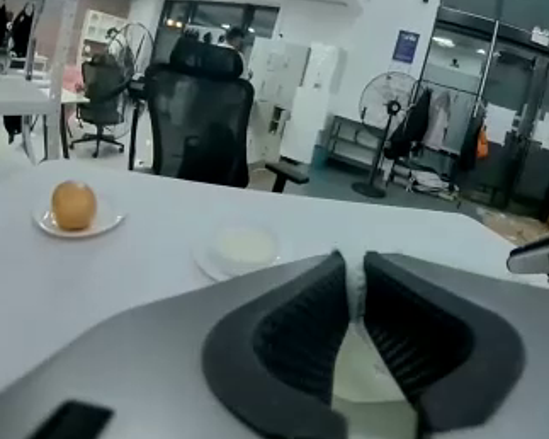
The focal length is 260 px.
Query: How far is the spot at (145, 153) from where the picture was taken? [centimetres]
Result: 289.2 cm
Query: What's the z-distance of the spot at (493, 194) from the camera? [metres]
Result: 2.800 m
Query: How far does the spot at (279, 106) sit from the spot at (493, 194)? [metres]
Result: 3.312 m
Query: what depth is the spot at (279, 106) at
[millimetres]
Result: 3232 mm
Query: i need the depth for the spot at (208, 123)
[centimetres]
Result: 111.1 cm
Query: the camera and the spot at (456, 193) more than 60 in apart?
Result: yes
